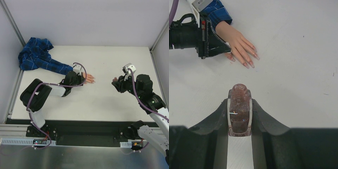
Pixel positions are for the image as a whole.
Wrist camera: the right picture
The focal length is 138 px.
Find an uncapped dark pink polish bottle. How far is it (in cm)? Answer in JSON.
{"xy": [240, 110], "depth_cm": 11.1}
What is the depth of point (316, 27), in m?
0.456
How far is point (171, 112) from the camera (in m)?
0.413
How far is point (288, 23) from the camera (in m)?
0.476
